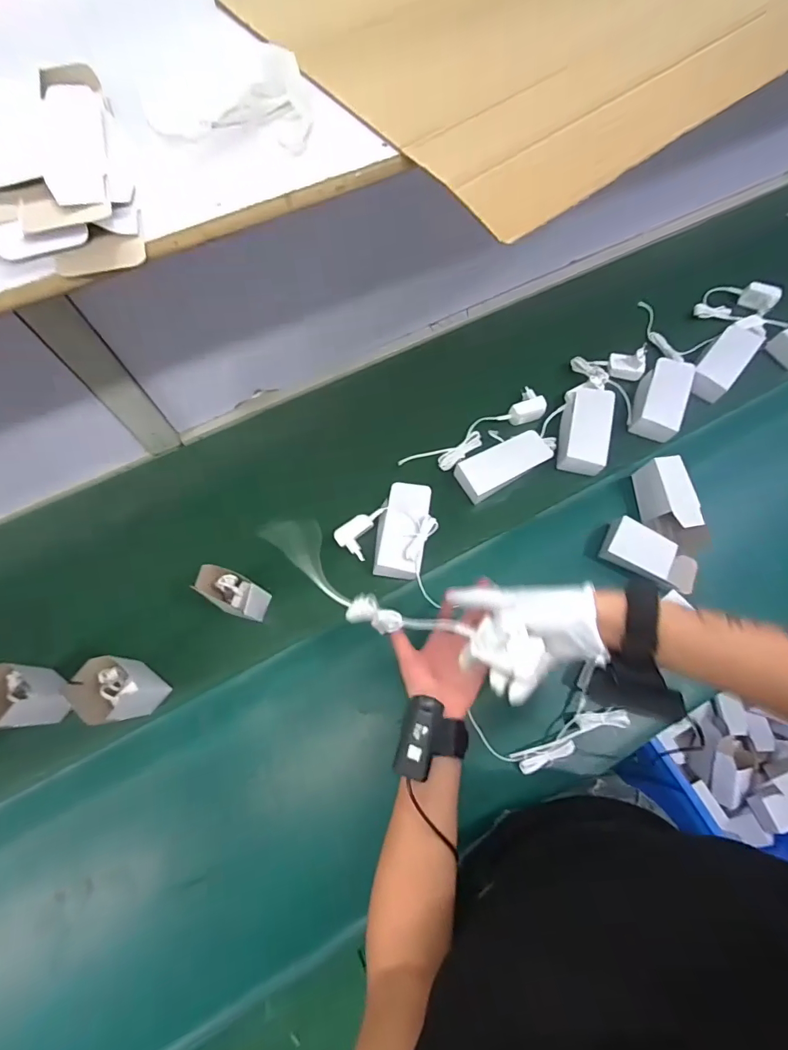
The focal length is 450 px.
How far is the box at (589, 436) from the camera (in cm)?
75.7
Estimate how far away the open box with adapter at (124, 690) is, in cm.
58.4
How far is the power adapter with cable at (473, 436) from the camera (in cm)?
76.4
